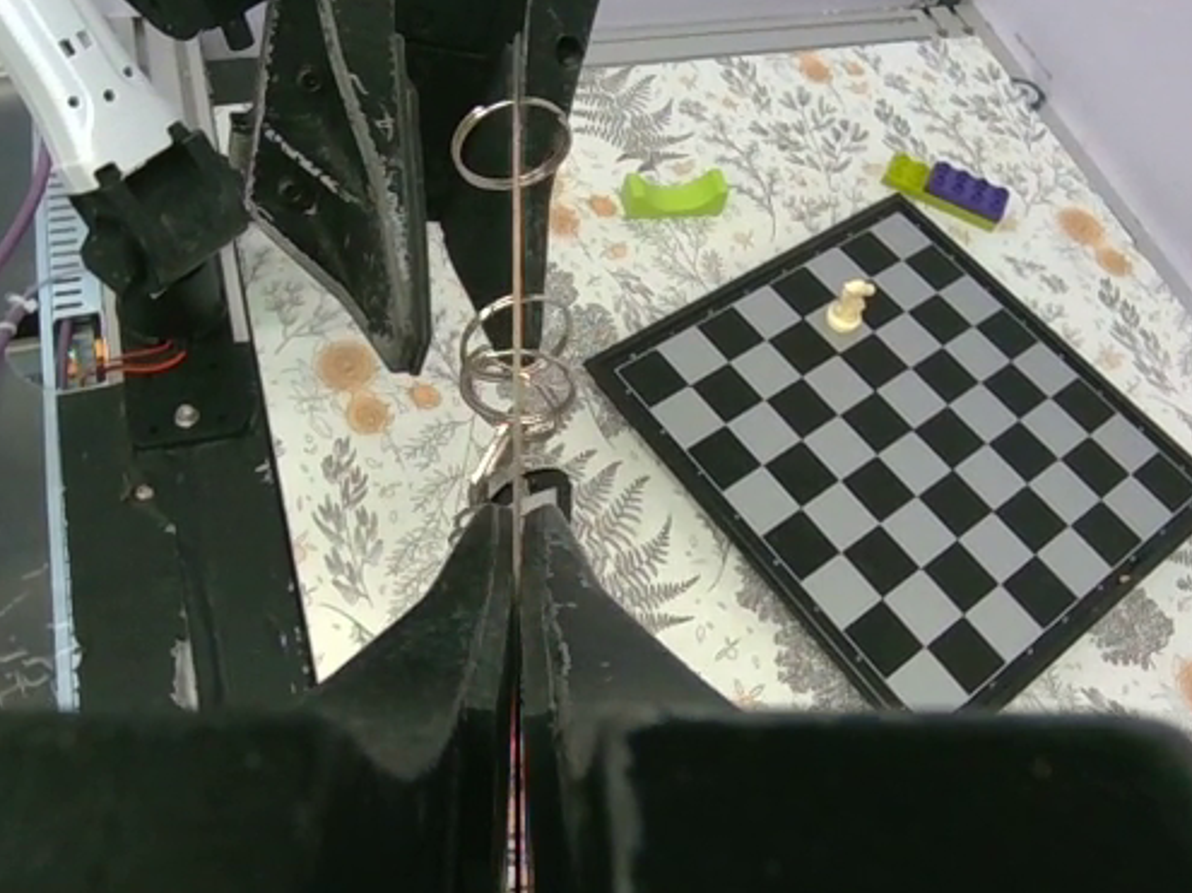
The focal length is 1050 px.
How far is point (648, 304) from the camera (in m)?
0.74
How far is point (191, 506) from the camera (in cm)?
61.0
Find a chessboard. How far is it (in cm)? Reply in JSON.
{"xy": [952, 492], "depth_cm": 66.1}
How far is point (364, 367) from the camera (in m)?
0.68
